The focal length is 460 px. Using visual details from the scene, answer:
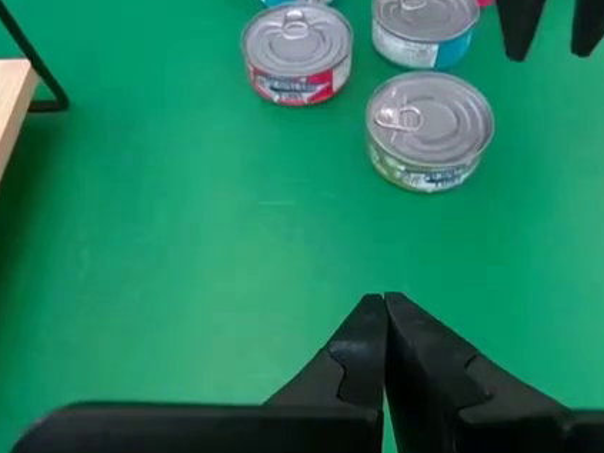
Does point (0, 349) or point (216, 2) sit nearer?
point (0, 349)

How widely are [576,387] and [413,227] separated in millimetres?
131

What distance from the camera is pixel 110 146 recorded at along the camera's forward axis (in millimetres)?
352

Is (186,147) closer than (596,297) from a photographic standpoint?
No

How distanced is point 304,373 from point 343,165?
274 mm

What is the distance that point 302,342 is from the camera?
10.59 inches

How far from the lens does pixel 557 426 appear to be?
0.121 ft

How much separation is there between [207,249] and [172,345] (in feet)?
0.21

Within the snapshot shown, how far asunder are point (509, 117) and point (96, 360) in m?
0.33

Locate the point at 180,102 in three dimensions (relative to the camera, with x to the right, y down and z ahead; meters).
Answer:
(-0.095, -0.097, 0.370)

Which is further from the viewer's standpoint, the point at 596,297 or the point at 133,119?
the point at 133,119

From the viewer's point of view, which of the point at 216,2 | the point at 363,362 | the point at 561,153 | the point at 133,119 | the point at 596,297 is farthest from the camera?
the point at 216,2

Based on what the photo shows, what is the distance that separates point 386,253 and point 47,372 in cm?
21.1

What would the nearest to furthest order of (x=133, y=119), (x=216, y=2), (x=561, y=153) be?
(x=561, y=153) → (x=133, y=119) → (x=216, y=2)

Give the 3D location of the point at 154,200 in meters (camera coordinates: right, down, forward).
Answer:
(-0.101, -0.018, 0.326)

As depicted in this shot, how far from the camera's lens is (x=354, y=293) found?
28.2cm

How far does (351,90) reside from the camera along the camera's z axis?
36.6 cm

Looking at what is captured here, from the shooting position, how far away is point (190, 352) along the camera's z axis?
0.27 meters

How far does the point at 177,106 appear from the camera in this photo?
0.37 m

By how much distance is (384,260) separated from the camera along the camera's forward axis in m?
0.29

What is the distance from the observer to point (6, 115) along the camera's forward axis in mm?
312

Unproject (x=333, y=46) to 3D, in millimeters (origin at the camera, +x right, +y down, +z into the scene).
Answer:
(24, -137, 352)

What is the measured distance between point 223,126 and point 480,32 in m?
0.24
